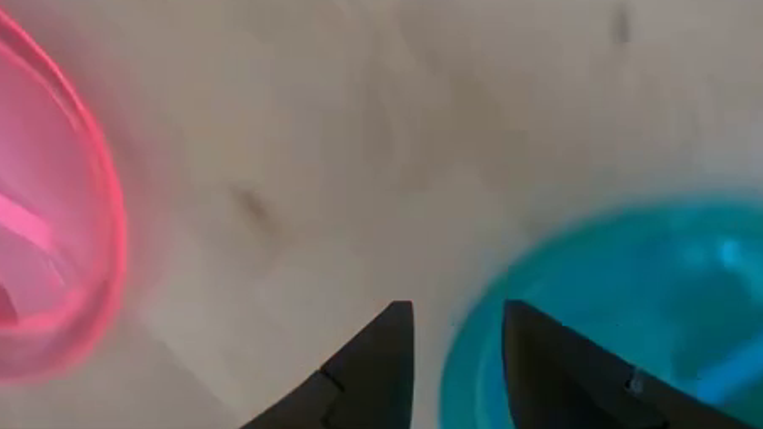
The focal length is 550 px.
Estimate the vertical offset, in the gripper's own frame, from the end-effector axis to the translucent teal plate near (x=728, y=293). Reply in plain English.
The gripper should go 2.6 cm down.
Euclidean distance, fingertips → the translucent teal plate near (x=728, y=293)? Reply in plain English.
11.7 cm away.
